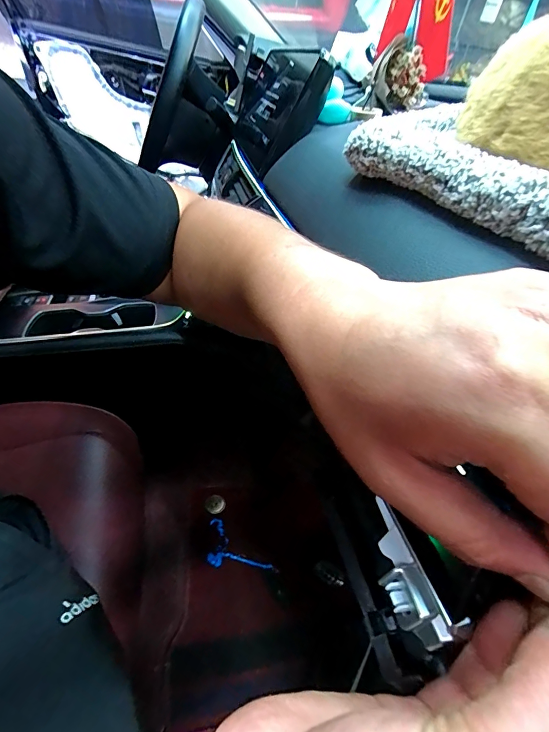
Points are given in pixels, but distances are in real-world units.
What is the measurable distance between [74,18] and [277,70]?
2.22 meters

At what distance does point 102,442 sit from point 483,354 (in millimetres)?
601

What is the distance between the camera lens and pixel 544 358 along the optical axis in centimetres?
9.5

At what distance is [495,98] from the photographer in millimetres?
207

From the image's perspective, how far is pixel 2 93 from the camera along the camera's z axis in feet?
0.69

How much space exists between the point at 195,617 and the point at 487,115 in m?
0.72

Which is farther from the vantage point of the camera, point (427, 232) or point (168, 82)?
point (168, 82)

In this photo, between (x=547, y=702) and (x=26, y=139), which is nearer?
(x=547, y=702)

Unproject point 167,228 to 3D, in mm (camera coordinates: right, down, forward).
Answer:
(-84, -107, 291)

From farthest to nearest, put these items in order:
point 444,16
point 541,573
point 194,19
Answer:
point 194,19 → point 444,16 → point 541,573

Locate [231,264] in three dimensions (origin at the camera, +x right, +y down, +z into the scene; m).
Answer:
(-0.026, -0.061, 0.224)

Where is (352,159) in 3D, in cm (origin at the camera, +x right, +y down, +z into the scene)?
(5.8, -15.4, 27.8)

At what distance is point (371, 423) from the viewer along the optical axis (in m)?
0.12

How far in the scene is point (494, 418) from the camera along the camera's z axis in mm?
94

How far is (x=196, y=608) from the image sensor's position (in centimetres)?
61.5

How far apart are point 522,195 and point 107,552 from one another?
603 mm

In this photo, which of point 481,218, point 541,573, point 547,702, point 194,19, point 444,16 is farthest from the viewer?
point 194,19

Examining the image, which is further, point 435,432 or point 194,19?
point 194,19

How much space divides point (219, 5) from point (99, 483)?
119.2 centimetres

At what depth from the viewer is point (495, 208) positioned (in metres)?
0.18

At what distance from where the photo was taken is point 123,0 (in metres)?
1.98

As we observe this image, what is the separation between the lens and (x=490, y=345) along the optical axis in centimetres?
9.8

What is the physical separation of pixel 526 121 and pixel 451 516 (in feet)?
0.67
